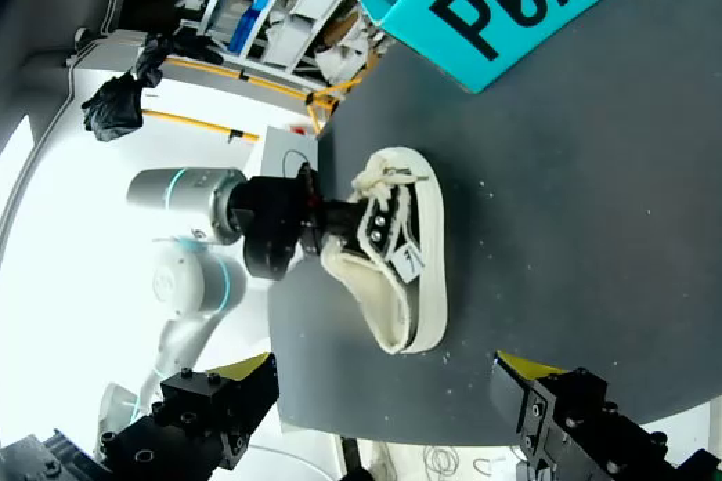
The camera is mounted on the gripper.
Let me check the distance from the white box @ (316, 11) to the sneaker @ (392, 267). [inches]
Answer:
I get 85.0 in.
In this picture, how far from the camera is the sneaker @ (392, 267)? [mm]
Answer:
That's 296 mm.
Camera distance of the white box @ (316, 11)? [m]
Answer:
About 1.476 m from the camera.
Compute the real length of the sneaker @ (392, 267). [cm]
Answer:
Roughly 23.9 cm at its longest.
